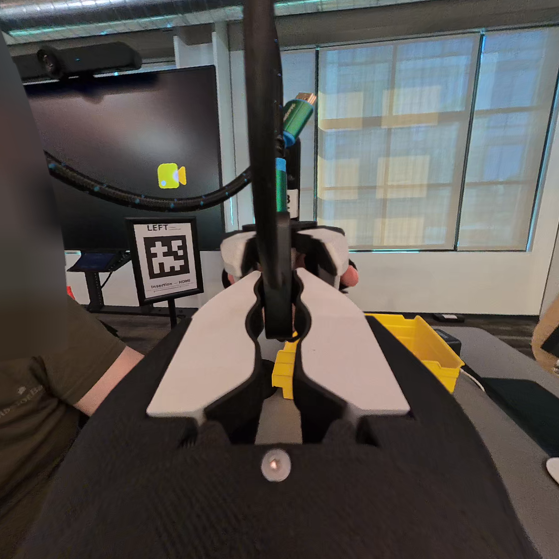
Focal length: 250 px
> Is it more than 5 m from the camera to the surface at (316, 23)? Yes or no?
no
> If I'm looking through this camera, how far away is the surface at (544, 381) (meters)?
0.487 m
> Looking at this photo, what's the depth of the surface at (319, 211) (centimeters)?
293.1 cm
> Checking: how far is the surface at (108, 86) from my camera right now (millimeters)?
1439 mm
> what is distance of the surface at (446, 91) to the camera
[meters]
2.588 m
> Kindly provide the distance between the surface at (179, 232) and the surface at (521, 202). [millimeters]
3444 mm
